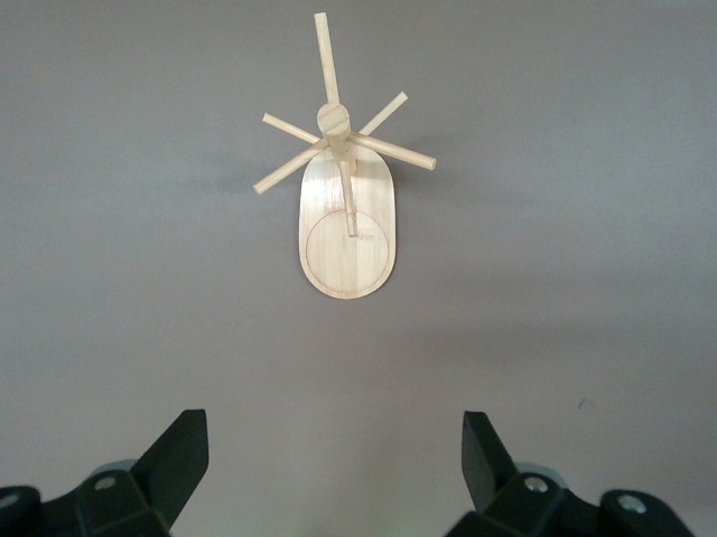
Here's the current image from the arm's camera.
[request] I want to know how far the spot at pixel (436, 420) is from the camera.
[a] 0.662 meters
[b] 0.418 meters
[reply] [a]
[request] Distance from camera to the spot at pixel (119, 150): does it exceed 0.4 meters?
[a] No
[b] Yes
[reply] [b]
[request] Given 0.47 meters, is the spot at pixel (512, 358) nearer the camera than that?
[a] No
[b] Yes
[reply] [a]
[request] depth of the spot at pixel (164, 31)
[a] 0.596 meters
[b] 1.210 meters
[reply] [a]
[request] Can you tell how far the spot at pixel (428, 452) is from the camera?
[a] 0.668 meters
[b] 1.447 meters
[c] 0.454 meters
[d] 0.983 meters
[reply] [a]
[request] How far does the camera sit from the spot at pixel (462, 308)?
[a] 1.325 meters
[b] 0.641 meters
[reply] [b]
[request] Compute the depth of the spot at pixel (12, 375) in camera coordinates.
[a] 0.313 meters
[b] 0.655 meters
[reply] [b]
